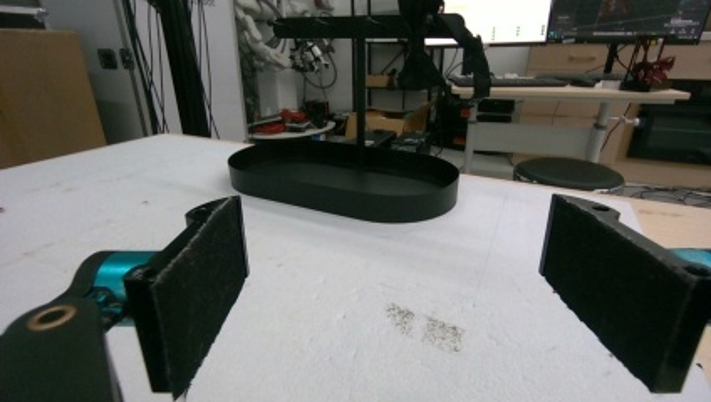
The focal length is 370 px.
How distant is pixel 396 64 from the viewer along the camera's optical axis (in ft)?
10.922

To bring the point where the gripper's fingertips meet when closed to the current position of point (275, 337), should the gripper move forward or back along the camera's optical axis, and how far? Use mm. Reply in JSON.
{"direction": "forward", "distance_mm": 108}

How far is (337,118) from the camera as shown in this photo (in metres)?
3.424

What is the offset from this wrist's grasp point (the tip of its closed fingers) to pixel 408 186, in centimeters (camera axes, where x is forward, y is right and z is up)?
(33.3, 5.6, 2.3)

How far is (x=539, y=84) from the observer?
1.442 meters

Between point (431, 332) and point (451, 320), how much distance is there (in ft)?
0.058

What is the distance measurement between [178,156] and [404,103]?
293.5 cm

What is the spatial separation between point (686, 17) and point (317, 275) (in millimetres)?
1856

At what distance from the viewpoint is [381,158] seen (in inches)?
19.66

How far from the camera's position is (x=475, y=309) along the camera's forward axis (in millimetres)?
241

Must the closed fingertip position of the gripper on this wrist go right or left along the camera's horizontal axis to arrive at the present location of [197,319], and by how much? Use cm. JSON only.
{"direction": "left", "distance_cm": 4.0}

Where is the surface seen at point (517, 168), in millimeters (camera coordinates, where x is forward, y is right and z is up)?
(1229, 548, 109)

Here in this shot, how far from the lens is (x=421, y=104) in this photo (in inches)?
126.73

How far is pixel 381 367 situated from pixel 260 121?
3.066m

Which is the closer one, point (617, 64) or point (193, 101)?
point (193, 101)

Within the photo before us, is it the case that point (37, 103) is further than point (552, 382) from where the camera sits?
Yes

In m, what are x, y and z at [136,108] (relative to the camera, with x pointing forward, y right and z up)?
(2.055, -1.239, 0.525)

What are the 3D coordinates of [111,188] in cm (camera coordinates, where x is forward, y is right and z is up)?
(45.9, -30.9, 1.5)

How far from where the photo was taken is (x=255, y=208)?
395 millimetres

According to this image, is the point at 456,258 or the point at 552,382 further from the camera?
the point at 456,258

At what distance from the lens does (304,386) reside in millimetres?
188

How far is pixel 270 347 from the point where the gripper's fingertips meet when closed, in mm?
141

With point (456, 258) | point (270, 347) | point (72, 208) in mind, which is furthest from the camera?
point (72, 208)

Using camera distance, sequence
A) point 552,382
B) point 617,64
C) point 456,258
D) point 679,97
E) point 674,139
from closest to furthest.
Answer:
point 552,382 < point 456,258 < point 679,97 < point 617,64 < point 674,139

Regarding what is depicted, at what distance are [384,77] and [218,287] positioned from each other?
3.286 metres

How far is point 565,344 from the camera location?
21.2 centimetres

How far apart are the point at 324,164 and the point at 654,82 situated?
1423 millimetres
